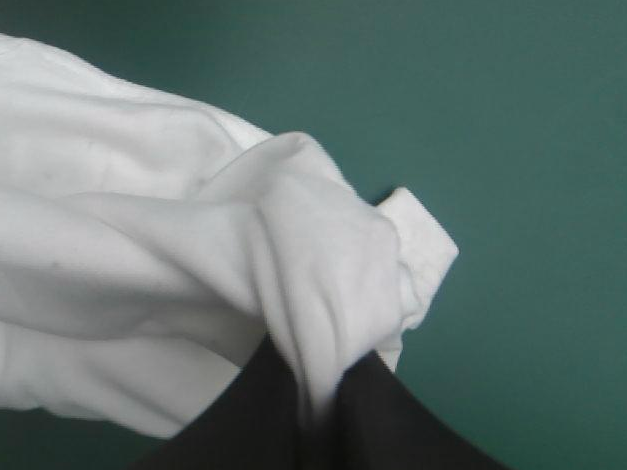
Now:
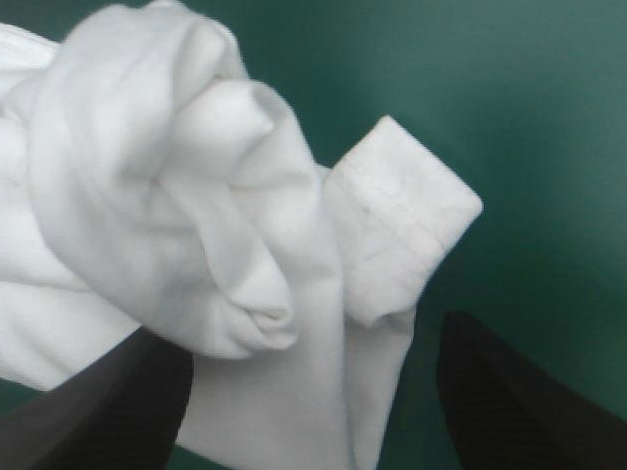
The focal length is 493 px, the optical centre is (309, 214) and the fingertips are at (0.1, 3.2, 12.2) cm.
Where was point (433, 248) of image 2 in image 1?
[436, 279]
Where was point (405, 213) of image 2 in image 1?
[418, 255]
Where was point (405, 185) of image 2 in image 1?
[416, 236]
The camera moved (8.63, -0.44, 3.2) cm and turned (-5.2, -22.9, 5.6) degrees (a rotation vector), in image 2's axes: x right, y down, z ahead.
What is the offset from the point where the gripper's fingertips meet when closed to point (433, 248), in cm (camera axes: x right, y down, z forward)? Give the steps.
In image 1: (436, 279)
Lens distortion: small
Without the rotation = (436, 279) rotated by (5.2, 22.9, -5.6) degrees = (688, 216)
Disparity in x = 688 - 433 = 255 px
Pixels from centre = 688 - 309 = 379 px
Depth = (focal length * move right - pixels from centre * move ahead) / disparity = (493 * 8.63 - 379 * 3.2) / 255 = (4254.59 - 1212.8) / 255 = 3041.79 / 255 = 11.9 cm
Right of the camera = (x - centre x) * depth / focal length = (433 - 309) * 11.9 / 493 = 3.0 cm
Down from the camera = (y - centre y) * depth / focal length = (248 - 214) * 11.9 / 493 = 0.8 cm
Offset = (right, down, depth) - fingertips = (3.0, 0.8, 11.9) - (0.1, 3.2, 12.2) = (2.9, -2.4, -0.3) cm
Between the fingers? no
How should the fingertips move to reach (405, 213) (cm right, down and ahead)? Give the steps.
In image 1: (418, 255)
Lens distortion: small
Without the rotation = (418, 255) rotated by (5.2, 22.9, -5.6) degrees = (660, 189)
Disparity in x = 660 - 405 = 255 px
Pixels from centre = 660 - 309 = 351 px
Depth = (focal length * move right - pixels from centre * move ahead) / disparity = (493 * 8.63 - 351 * 3.2) / 255 = (4254.59 - 1123.2) / 255 = 3131.39 / 255 = 12.3 cm
Right of the camera = (x - centre x) * depth / focal length = (405 - 309) * 12.3 / 493 = 2.4 cm
Down from the camera = (y - centre y) * depth / focal length = (213 - 214) * 12.3 / 493 = 0.0 cm
Offset = (right, down, depth) - fingertips = (2.4, 0.0, 12.3) - (0.1, 3.2, 12.2) = (2.3, -3.2, 0.1) cm
Between the fingers? no
